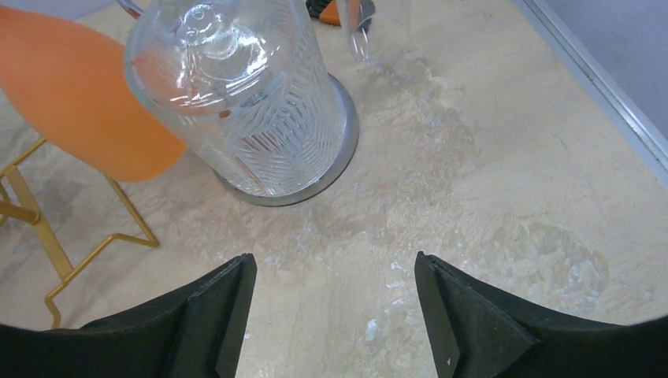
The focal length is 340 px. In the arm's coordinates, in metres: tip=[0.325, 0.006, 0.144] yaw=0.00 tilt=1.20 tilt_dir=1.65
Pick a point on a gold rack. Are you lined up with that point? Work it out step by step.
Gold rack: at (26, 213)
Going straight down, the gripper lands at: (373, 288)
Offset right in the image ≈ -0.278 m
Offset up in the image ≈ 0.060 m
Image right, in the arm's axes = (cos(yaw), sin(yaw)) = (cos(0.00), sin(0.00)) = (1.000, 0.000)
Image up, in the arm's axes = (-sin(yaw), cos(yaw)) = (0.000, 1.000)
Move = offset right · image right + offset up · image up = -0.278 · (1.000, 0.000) + 0.060 · (0.000, 1.000) = (-0.278, 0.060) m
Target = tip + move = (0.325, 0.006) + (-0.278, 0.060) = (0.047, 0.066) m
Length of the move = √((-0.278)² + 0.060²) = 0.284 m
Lined up (within 0.02 m)? 0.284 ≥ 0.02, so no
